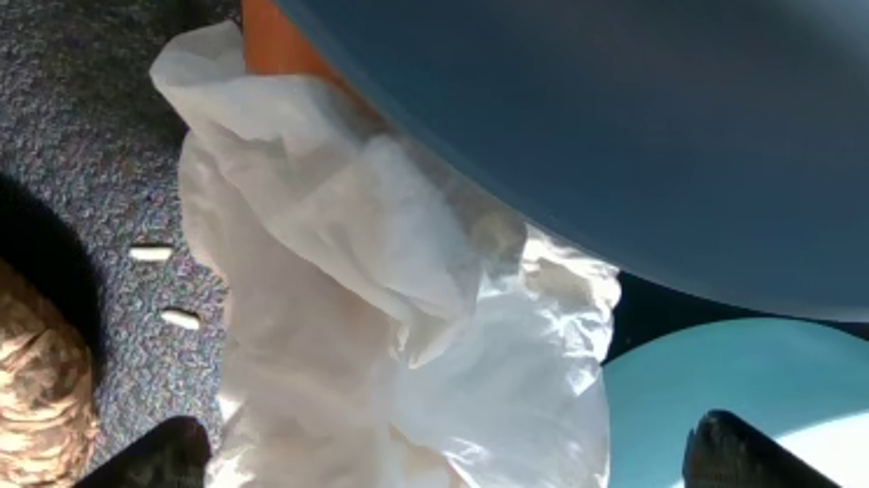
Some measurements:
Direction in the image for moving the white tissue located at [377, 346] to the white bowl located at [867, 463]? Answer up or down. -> down
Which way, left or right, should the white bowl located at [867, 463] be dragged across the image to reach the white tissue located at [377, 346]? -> left
